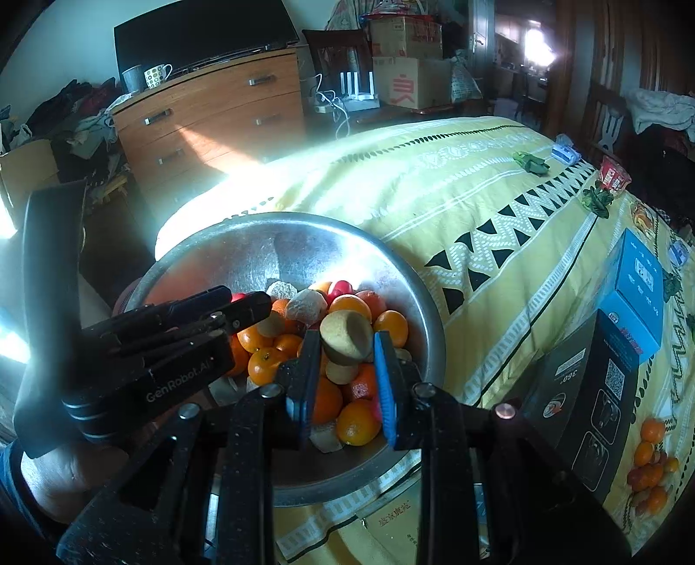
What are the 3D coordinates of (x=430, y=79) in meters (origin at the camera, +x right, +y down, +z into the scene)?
(0.521, -1.163, 1.200)

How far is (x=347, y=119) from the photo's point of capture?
1.121m

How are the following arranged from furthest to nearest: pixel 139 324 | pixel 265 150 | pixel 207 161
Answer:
pixel 265 150
pixel 207 161
pixel 139 324

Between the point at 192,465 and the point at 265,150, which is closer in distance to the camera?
the point at 192,465

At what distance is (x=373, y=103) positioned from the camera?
1265 millimetres

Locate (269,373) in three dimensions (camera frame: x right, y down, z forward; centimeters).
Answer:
(-5.7, 7.6, 19.5)

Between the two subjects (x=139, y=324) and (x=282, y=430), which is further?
(x=139, y=324)

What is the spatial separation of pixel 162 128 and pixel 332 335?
1067 mm

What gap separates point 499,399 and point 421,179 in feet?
1.374

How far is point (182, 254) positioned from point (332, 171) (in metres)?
0.337

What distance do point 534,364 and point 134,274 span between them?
1.402 meters

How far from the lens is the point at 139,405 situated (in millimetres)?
68

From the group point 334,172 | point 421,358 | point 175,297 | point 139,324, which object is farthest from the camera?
point 334,172

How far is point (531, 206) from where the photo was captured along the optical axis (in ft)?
1.416

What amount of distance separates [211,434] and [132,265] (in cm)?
128.6

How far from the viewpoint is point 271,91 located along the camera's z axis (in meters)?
0.871

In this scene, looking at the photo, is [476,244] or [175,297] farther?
[476,244]

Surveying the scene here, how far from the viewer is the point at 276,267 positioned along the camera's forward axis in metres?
0.315

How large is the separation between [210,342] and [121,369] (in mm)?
43

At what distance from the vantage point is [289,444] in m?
0.066

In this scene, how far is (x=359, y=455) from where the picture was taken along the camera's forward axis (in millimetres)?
164

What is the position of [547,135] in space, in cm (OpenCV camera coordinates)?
(147.3, -101.0, 128.5)

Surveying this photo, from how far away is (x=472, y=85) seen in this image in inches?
53.45
